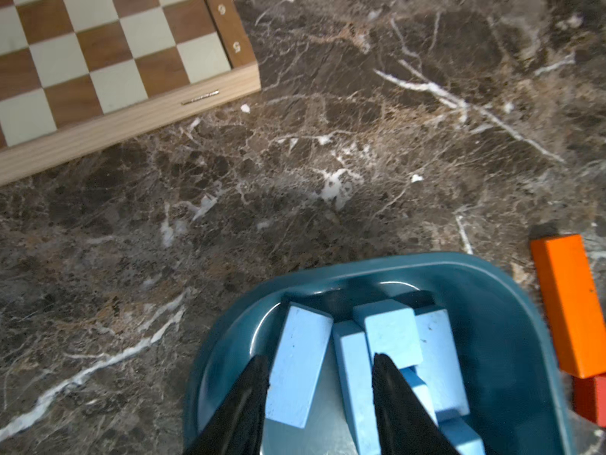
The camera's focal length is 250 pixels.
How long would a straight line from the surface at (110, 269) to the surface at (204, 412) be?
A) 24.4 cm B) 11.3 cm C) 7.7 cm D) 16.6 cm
B) 11.3 cm
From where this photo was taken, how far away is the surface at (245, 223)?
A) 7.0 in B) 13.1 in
A) 7.0 in
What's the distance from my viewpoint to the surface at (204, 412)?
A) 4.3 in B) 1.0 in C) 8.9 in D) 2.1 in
A) 4.3 in
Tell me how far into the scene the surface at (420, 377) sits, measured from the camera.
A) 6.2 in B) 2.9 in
A) 6.2 in
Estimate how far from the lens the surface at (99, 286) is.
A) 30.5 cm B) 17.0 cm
B) 17.0 cm
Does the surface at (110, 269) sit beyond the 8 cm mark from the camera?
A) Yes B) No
A) Yes
